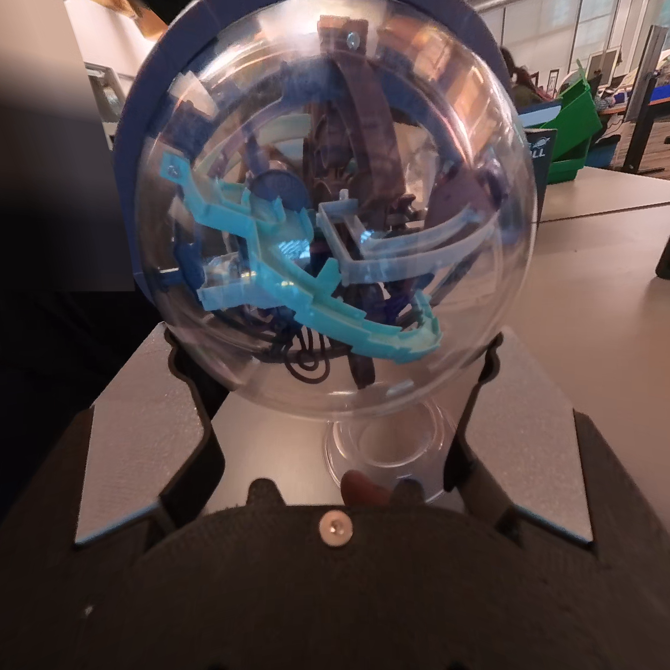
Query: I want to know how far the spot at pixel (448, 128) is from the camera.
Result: Somewhere near 0.082m.
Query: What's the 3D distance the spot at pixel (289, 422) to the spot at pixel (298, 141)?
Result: They're about 0.238m apart.
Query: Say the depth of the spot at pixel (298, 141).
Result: About 0.081m from the camera.
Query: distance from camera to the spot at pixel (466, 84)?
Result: The depth is 0.081m.
